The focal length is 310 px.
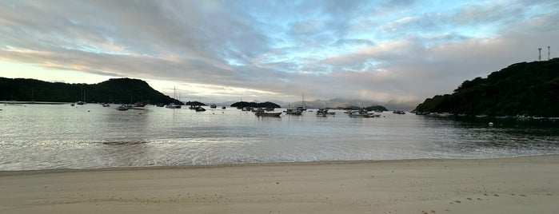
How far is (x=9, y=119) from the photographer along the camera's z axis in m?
45.2

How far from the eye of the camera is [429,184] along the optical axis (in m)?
8.46

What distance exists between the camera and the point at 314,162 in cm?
1320

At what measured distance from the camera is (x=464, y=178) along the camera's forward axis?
30.6ft

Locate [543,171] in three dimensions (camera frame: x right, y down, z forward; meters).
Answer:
(9.25, 2.26, 10.98)

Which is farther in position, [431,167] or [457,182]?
[431,167]

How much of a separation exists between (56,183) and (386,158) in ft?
44.0

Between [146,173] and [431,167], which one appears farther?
[431,167]

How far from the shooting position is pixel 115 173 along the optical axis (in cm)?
982

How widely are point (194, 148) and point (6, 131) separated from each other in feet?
66.9

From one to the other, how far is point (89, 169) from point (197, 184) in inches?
209

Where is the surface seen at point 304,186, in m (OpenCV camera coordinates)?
(0.62, 1.99, 7.82)

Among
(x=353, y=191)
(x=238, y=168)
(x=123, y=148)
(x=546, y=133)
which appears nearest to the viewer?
(x=353, y=191)

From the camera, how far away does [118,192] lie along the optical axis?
725cm

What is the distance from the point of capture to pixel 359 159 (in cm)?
1501

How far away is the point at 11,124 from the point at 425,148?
43.3m

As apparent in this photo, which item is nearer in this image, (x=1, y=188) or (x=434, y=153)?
(x=1, y=188)

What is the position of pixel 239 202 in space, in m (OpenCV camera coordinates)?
(-0.81, 1.94, 6.38)

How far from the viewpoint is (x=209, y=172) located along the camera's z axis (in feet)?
33.0

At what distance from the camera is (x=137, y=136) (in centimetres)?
2539

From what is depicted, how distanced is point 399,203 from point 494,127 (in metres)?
56.9

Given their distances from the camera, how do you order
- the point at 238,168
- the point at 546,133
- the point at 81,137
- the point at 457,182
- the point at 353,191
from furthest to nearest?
the point at 546,133 → the point at 81,137 → the point at 238,168 → the point at 457,182 → the point at 353,191

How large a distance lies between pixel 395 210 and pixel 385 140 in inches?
849
